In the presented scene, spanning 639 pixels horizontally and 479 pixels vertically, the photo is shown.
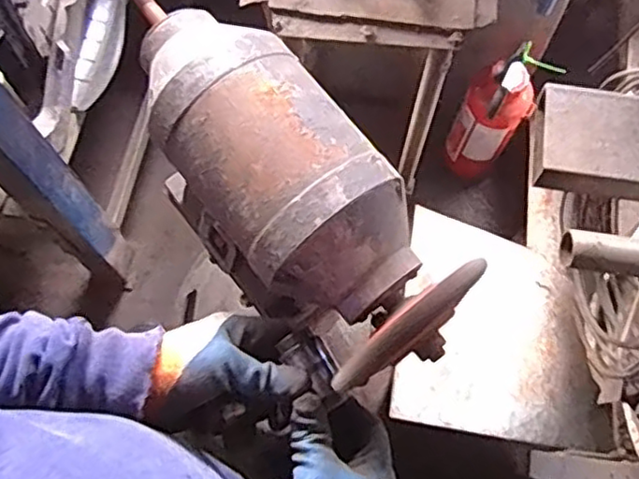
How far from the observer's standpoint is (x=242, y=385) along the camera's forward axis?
47.6cm

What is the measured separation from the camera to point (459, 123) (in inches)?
56.75

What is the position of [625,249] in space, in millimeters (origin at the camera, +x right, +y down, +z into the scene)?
(295, 9, 623)

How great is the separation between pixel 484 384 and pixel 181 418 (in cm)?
94.4

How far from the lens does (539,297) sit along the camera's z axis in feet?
4.609

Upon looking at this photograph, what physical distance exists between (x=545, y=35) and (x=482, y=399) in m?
0.722

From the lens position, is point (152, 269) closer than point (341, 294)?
No

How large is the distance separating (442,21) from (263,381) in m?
0.563

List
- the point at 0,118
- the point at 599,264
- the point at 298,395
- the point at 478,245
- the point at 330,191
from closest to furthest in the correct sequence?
the point at 330,191
the point at 298,395
the point at 599,264
the point at 0,118
the point at 478,245

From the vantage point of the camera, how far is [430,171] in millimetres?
1695

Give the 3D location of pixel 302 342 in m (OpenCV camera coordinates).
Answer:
(-0.011, 0.076, 0.506)

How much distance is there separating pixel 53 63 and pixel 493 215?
100.0 cm

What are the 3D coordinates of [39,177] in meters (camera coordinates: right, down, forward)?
(-0.439, -0.100, 1.074)

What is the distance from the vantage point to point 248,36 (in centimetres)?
47.5

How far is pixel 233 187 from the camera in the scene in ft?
1.486

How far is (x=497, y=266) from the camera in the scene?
4.523ft

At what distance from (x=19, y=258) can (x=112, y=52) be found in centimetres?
50.4

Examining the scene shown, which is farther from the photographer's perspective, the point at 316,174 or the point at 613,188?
the point at 613,188

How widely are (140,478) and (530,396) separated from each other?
3.653 ft

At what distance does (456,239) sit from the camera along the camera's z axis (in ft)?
4.394

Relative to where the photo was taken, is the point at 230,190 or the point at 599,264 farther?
the point at 599,264

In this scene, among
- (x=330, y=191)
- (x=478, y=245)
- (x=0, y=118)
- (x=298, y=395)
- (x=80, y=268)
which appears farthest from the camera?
(x=80, y=268)

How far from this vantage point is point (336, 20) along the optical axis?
2.763 feet
